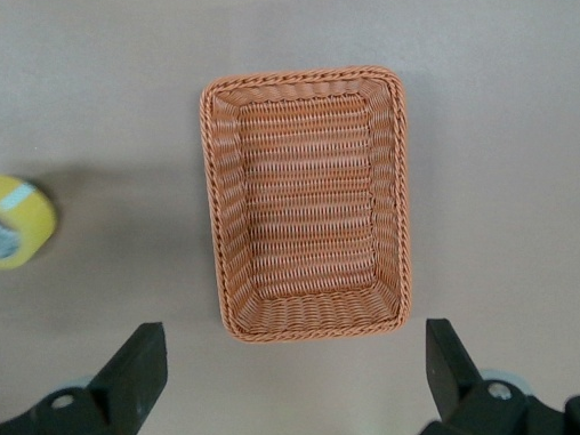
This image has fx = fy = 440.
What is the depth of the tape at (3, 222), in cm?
56.8
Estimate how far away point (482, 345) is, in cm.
62.8
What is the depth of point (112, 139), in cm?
58.2
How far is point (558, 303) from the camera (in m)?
0.620
